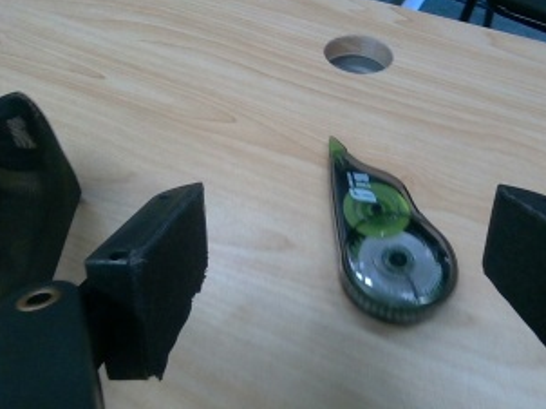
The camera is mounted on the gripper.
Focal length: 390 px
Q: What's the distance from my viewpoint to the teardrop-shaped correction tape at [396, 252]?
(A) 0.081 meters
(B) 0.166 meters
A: (B) 0.166 meters
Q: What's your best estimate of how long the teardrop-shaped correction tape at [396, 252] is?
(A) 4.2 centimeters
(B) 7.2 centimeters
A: (B) 7.2 centimeters
